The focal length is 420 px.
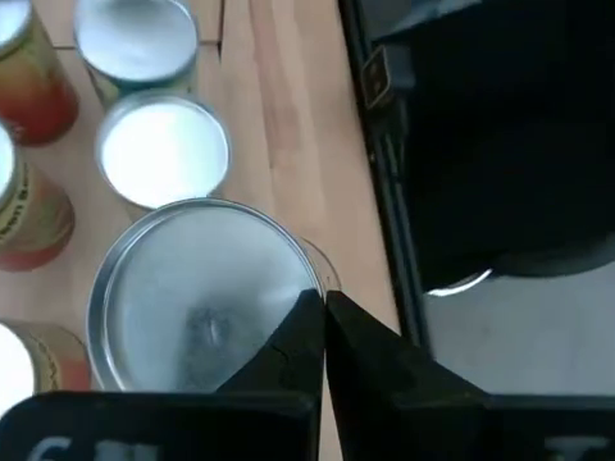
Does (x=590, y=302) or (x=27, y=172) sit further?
(x=590, y=302)

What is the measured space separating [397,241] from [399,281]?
0.036 meters

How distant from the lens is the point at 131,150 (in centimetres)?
20.7

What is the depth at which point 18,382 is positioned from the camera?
166 mm

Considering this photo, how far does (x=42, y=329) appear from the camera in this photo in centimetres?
21.5

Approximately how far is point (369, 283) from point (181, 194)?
0.694 ft

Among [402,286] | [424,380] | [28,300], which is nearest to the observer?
[424,380]

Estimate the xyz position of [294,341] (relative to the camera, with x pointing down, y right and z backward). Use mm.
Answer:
(20, -3, -75)

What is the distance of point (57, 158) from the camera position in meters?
0.289

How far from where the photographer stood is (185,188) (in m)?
0.209

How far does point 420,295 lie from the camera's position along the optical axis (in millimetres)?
375

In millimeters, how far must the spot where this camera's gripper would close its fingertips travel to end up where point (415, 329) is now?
277

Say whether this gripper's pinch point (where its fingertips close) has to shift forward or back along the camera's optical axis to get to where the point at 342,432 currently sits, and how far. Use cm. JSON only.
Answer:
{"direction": "back", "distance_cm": 2.6}

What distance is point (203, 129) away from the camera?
22.1cm

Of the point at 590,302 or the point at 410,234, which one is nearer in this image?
the point at 410,234

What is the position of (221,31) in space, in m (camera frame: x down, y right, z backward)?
(-0.194, -0.085, -0.399)

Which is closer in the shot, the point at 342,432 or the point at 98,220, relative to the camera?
the point at 342,432

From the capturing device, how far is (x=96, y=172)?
294 millimetres

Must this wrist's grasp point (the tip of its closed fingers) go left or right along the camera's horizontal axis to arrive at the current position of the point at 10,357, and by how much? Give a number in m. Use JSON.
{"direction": "left", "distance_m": 0.130}

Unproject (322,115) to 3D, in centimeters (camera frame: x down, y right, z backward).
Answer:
(-11.1, 1.3, -40.3)

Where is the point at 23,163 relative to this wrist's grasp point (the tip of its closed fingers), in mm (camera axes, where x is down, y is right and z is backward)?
(-54, -146, -89)

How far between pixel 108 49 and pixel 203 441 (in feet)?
0.777

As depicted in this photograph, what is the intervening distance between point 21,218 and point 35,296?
0.276 ft

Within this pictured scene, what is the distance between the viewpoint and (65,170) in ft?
0.944

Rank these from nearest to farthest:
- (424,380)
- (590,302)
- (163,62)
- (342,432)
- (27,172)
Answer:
(424,380)
(342,432)
(27,172)
(163,62)
(590,302)

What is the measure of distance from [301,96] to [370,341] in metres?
0.359

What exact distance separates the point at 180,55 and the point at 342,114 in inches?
8.30
